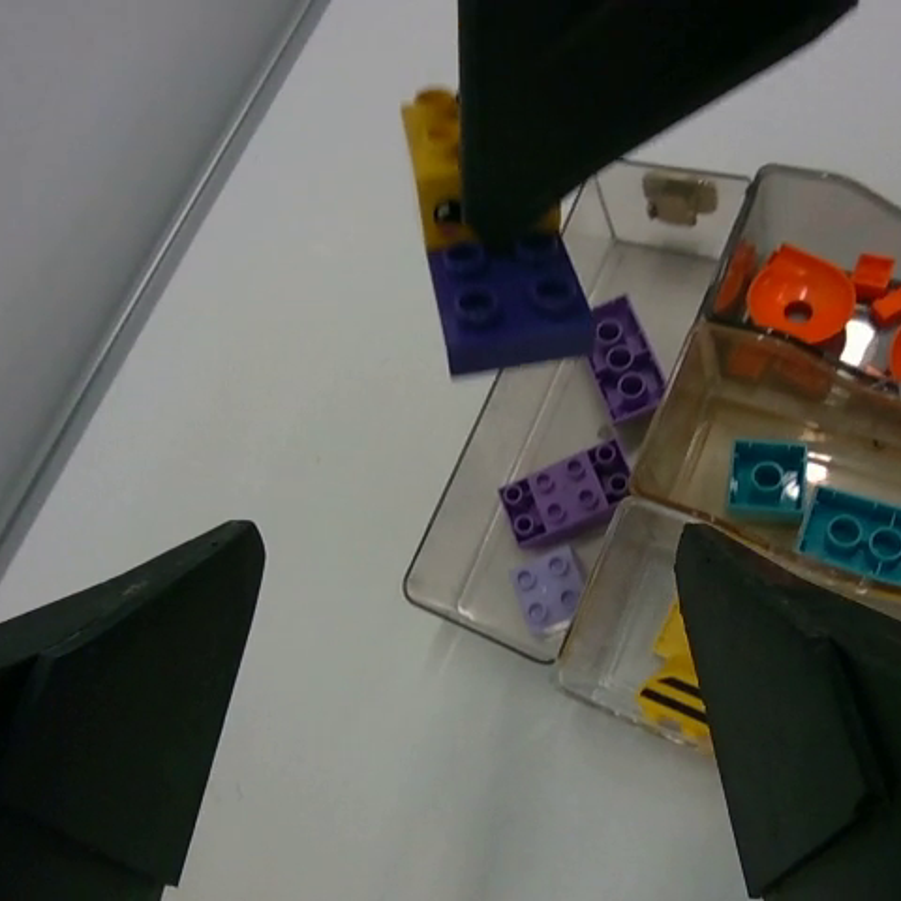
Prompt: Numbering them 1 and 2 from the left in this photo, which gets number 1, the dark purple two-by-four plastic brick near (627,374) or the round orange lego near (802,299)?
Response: the dark purple two-by-four plastic brick

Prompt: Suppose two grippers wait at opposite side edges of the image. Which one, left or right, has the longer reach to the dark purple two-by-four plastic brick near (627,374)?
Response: left

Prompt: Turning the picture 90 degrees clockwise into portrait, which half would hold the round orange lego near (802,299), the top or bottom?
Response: bottom

